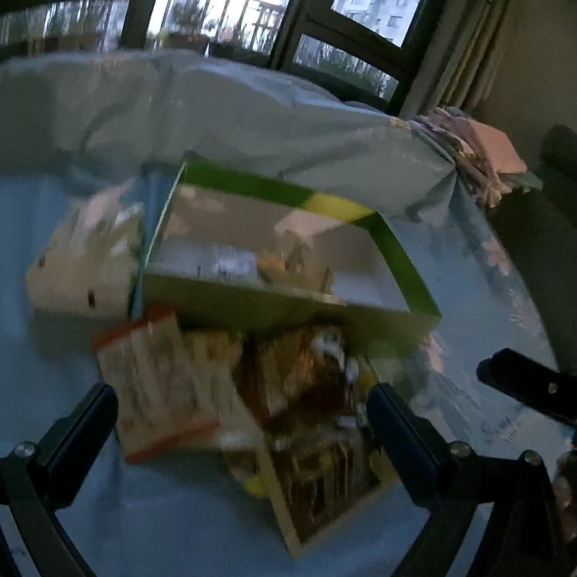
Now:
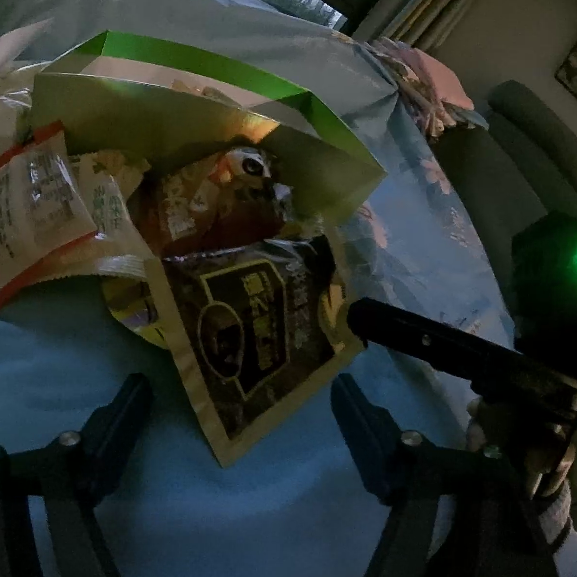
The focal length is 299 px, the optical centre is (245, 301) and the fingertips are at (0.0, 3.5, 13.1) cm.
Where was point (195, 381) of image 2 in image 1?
[283, 516]
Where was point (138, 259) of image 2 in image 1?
[248, 436]
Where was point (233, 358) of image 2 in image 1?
[308, 502]
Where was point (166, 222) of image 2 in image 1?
[265, 397]
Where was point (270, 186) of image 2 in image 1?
[344, 371]
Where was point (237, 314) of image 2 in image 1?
[314, 477]
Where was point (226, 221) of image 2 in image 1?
[309, 393]
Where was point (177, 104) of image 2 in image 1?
[268, 298]
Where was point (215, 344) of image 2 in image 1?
[298, 495]
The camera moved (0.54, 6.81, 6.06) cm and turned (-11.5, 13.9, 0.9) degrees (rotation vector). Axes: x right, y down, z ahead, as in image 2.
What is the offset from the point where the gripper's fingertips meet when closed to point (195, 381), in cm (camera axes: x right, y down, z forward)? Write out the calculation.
Match in image 1: (283, 516)
Lens distortion: too large to triangulate
Depth ≈ 11.2 cm
Right of the camera ≈ -2.0 cm
Down from the camera ≈ 3.1 cm
From the fingertips = (right, down, depth) − fingertips = (-2.0, 3.1, 11.2) − (0.0, 3.5, 13.1) = (-2.0, -0.4, -1.9) cm
If I closed now, would that point be between the fingertips? yes
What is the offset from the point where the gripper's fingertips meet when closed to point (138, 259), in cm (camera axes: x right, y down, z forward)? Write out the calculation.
Match in image 1: (248, 436)
Lens distortion: too large to triangulate
Depth ≈ 12.5 cm
Right of the camera ≈ -4.7 cm
Down from the camera ≈ -1.9 cm
From the fingertips = (right, down, depth) − fingertips = (-4.7, -1.9, 12.5) − (0.0, 3.5, 13.1) = (-4.7, -5.4, -0.6) cm
If I closed now, would that point be between the fingertips? no
